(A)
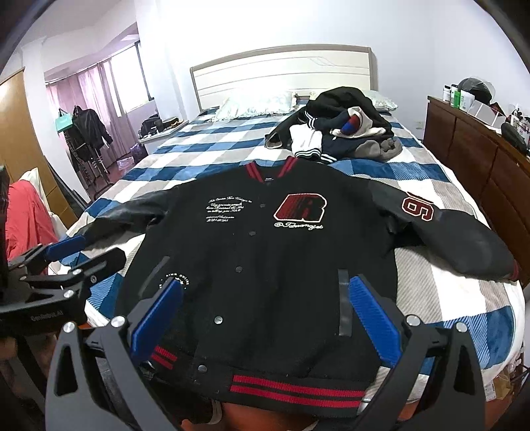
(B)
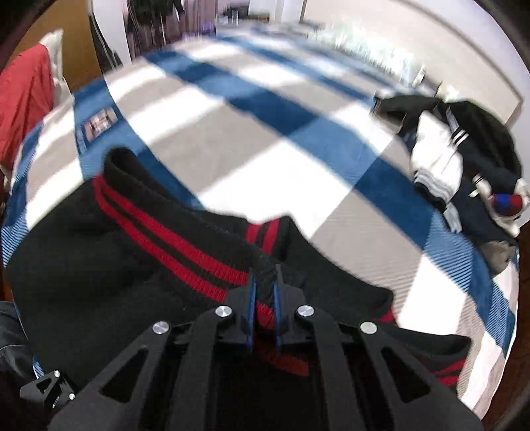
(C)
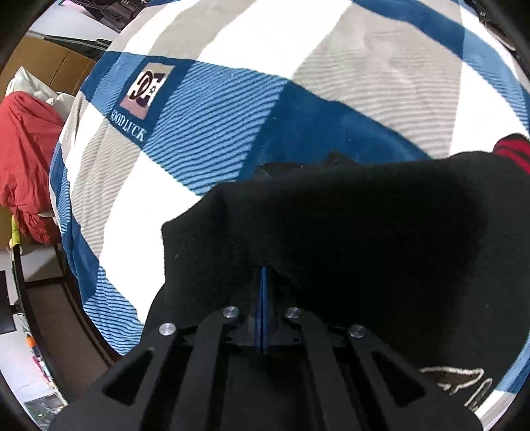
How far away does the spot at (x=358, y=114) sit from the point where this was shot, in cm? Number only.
13.8
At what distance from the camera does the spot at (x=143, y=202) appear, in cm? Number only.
19.3
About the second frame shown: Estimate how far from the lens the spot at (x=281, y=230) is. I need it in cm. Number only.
19.3
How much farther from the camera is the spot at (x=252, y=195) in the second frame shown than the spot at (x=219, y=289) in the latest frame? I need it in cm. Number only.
15.1
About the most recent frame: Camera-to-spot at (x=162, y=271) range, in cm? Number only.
18.1
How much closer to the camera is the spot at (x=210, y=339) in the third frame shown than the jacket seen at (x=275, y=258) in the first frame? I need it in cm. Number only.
32.7
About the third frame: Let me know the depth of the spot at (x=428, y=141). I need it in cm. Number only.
12.0
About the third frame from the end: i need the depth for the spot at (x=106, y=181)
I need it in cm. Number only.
210.8
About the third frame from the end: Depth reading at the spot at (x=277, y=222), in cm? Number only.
48.2
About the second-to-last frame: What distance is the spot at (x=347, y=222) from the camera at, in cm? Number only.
26.3
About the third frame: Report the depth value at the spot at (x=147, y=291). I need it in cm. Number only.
18.6
